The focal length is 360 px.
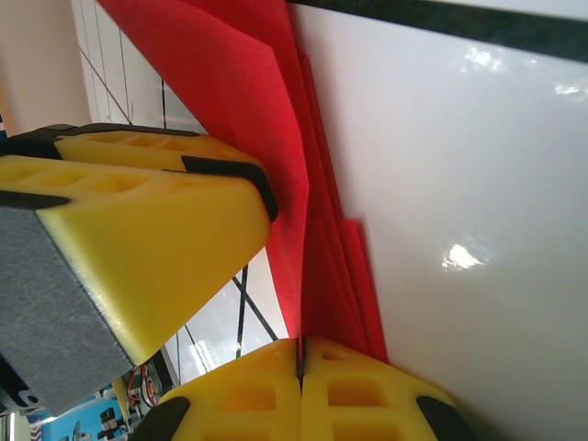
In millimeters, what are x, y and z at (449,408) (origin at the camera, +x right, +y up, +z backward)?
(25, -30, -59)

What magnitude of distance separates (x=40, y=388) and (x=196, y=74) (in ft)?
0.278

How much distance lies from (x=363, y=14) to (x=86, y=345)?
83 millimetres

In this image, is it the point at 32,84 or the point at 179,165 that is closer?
the point at 179,165

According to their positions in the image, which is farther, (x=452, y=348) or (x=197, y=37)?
(x=197, y=37)

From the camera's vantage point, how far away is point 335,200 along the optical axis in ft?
0.264

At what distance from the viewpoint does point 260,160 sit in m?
0.093

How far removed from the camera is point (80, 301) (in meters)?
0.067

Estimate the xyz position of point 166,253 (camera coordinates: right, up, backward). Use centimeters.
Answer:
(-2.5, -0.6, -7.0)

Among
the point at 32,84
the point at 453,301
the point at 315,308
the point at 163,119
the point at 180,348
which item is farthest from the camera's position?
the point at 32,84

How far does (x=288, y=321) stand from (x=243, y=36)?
0.075m

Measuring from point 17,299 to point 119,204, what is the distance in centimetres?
2.9

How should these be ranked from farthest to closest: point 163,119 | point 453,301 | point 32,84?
point 32,84
point 163,119
point 453,301

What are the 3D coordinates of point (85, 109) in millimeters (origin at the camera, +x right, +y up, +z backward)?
(-312, 172, -540)

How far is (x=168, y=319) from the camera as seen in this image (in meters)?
0.073

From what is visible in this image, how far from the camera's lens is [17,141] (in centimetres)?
10.2

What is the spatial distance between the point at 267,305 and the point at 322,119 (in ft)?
0.228

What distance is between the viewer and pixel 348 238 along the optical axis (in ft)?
0.258

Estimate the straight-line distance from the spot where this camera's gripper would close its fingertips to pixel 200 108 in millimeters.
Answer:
76

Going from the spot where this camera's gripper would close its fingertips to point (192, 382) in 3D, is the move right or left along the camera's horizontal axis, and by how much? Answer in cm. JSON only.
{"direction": "left", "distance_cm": 2.1}

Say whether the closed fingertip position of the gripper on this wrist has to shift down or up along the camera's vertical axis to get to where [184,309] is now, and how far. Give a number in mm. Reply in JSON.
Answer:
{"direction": "up", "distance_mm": 17}

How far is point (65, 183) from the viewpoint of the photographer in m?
0.075

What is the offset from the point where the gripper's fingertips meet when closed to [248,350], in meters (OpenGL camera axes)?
(-0.021, -0.018, -0.057)

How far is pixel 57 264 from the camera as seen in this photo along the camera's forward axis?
6.4 centimetres

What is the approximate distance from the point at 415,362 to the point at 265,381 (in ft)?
0.097

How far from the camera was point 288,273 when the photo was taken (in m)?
0.096
